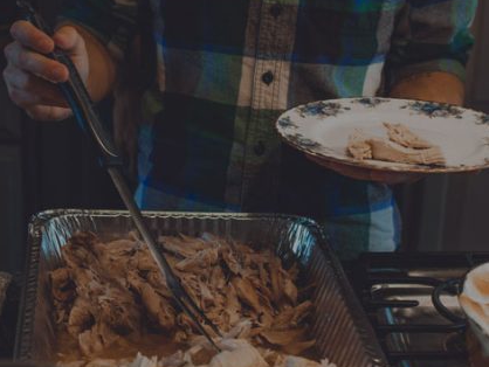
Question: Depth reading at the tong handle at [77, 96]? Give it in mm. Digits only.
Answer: 1113

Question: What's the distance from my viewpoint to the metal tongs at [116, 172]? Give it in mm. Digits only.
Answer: 1072

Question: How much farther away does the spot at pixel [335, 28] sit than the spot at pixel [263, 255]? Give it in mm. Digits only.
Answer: 217

